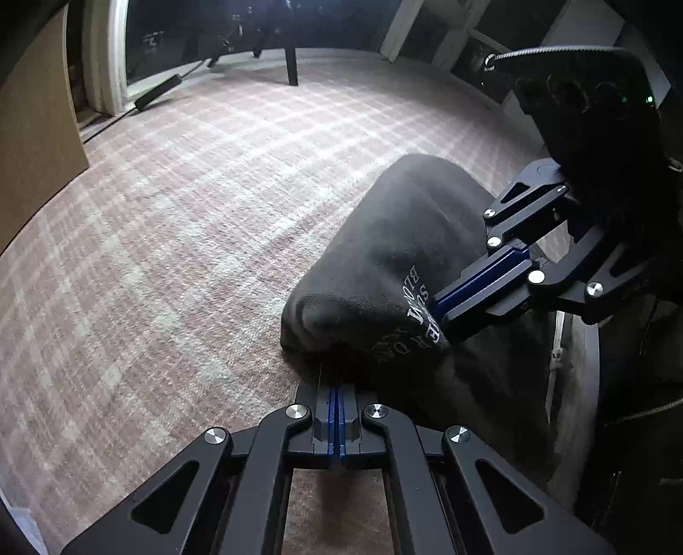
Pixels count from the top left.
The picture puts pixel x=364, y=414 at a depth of 77 millimetres.
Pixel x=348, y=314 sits 93 millimetres from the camera.
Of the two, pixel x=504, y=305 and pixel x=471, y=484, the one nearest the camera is pixel x=471, y=484.
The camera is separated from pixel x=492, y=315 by 96 millimetres.
